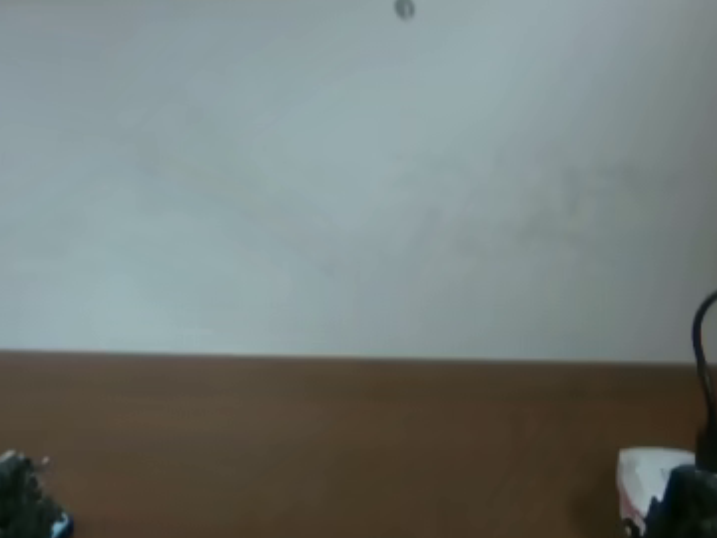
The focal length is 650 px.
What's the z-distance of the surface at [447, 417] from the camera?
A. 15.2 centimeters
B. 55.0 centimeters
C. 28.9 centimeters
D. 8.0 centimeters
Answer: B
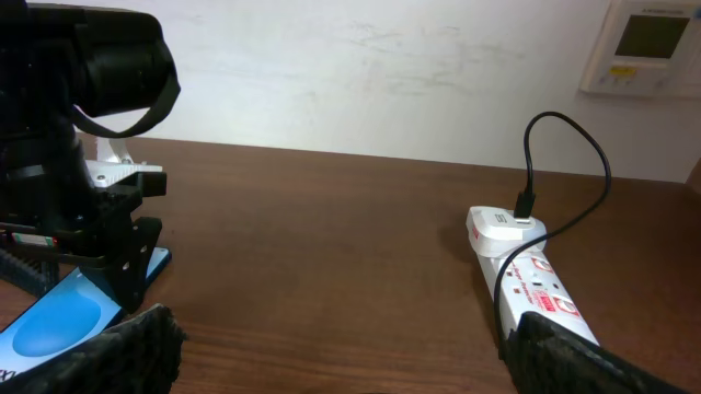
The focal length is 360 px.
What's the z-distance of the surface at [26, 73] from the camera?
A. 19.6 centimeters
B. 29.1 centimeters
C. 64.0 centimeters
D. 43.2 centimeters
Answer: A
